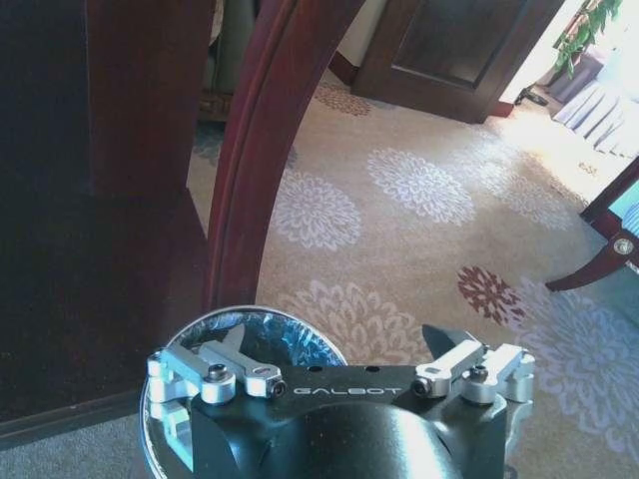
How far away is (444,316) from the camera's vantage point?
97.3cm

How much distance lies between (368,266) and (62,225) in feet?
2.205

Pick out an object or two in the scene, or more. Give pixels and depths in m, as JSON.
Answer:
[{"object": "curved table leg", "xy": [255, 170], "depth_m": 0.435}]

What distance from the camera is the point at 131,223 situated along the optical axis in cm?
75.0

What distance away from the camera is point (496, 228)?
1.392 m

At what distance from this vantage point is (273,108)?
38.6 centimetres

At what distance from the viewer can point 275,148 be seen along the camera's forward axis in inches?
16.69

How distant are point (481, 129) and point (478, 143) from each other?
0.235 m

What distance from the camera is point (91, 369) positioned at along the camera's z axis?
1.789 ft

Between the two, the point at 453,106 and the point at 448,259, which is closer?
the point at 448,259

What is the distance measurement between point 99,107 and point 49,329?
0.365 m

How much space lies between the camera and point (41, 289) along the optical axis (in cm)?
59.9

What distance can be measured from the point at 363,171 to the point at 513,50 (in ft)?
4.004

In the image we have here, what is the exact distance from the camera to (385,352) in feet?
2.720

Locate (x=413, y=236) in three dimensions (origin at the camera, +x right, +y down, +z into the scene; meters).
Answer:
(0.296, -0.018, 1.172)

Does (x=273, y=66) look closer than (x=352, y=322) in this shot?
Yes

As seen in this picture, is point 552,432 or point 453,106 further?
point 453,106

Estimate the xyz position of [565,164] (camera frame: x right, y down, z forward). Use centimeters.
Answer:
(146.3, -45.4, 226.5)
